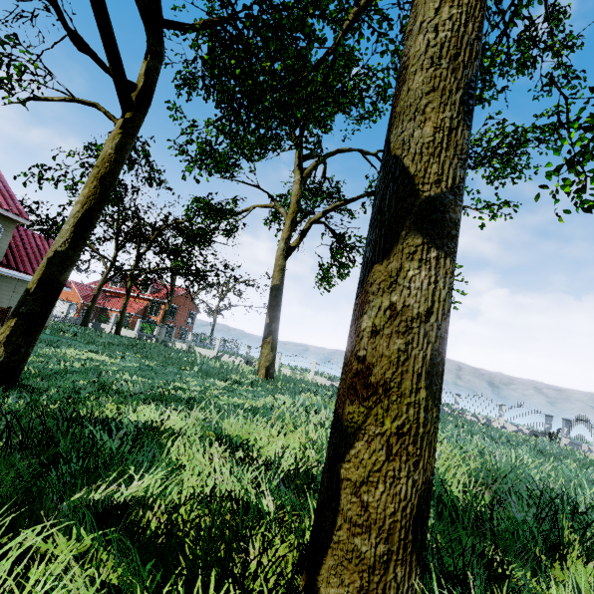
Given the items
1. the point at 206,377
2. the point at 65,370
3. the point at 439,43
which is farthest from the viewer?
the point at 206,377

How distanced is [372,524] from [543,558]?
4.47m

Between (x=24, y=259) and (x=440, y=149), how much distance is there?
84.2 ft

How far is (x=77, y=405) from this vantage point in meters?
6.74

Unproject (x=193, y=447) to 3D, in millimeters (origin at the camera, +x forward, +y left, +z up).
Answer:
(5077, 1647, -2412)

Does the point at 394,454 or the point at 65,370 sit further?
the point at 65,370

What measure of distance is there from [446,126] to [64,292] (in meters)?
56.2

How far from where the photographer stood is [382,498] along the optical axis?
101 inches

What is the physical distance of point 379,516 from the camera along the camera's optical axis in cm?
256

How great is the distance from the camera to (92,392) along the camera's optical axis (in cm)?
861

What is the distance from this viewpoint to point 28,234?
72.4 ft

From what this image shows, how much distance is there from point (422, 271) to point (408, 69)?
2.08 m

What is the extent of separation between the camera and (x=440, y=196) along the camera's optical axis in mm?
2852

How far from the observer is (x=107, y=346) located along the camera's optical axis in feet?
63.9

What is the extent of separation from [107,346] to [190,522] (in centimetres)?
1932

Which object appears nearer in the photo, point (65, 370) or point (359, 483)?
point (359, 483)

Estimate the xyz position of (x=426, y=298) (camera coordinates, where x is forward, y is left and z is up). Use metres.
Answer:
(2.75, -1.10, -0.01)

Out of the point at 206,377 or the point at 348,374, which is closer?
the point at 348,374

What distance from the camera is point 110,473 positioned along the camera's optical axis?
156 inches

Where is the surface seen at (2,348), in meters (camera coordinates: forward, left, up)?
(6.89, 6.50, -1.13)

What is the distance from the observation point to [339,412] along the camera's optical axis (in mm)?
3015

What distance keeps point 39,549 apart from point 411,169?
15.6 feet

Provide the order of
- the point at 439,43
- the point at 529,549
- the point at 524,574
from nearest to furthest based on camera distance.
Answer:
the point at 439,43 → the point at 524,574 → the point at 529,549
